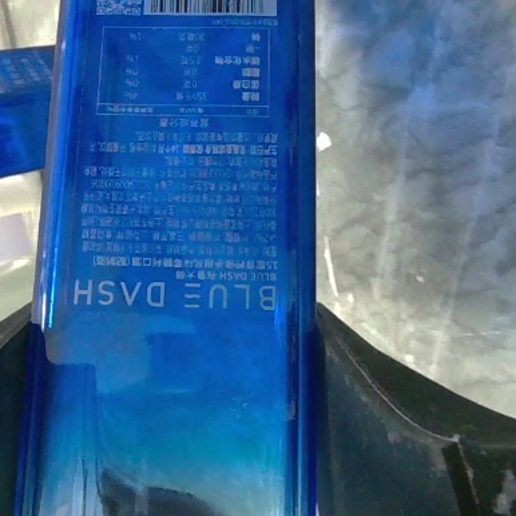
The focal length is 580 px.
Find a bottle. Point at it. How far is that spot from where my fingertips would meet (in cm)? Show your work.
Where the fingertips would meet: at (176, 312), depth ≈ 14.9 cm
Bottle: at (171, 187), depth ≈ 12.3 cm
Forward = object depth - fingertip depth = 12.3 - 14.9 = -2.6 cm
Right of the fingertips ≈ 0.0 cm
Down from the fingertips ≈ -3.0 cm
Total distance = √(forward² + right² + down²) = √((-2.6)² + 0.0² + (-3.0)²) = 4.0 cm
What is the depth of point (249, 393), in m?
0.11
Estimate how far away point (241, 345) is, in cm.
11.6
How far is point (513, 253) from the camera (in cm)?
16.2
